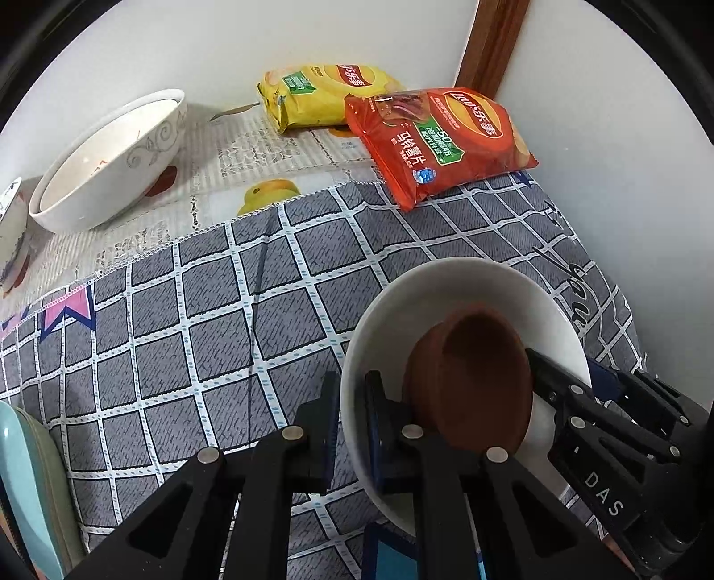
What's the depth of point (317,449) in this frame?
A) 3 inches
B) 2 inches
A)
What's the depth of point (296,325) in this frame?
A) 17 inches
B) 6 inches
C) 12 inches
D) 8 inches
B)
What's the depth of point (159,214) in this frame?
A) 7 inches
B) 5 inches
A)
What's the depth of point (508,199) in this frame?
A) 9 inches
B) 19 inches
A)
